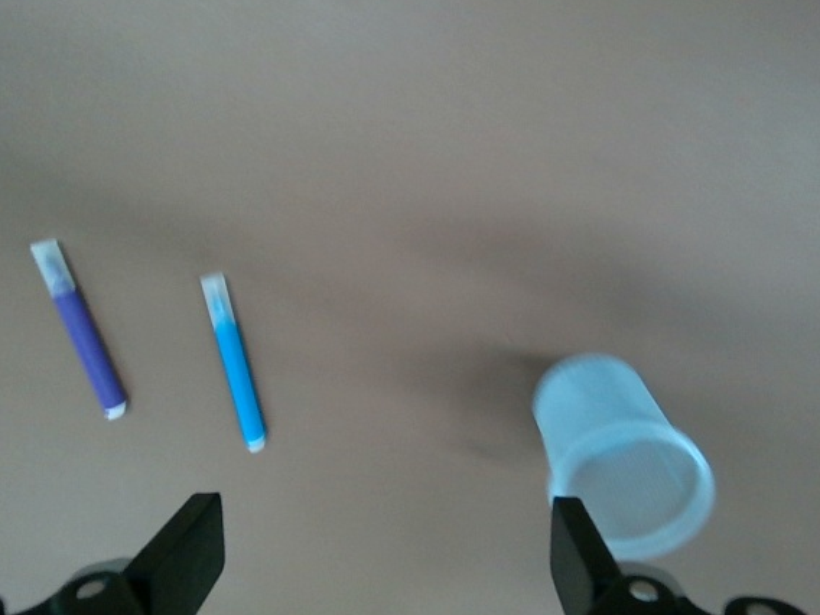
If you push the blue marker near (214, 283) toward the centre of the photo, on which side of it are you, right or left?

left

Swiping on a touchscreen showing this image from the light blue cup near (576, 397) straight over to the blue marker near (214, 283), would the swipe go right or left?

left

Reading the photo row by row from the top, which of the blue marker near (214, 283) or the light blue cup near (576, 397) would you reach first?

the blue marker

